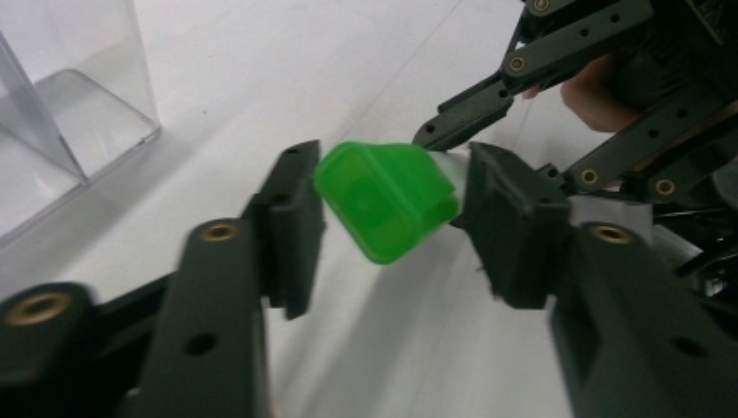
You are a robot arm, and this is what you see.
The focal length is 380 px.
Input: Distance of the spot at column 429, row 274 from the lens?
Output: about 18.4 centimeters
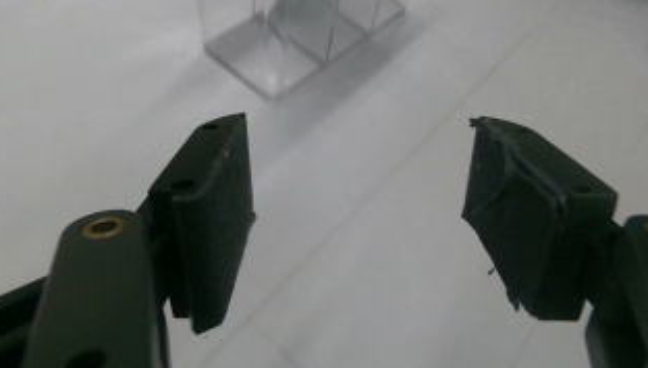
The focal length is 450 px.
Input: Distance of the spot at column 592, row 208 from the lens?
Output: about 7.9 centimeters
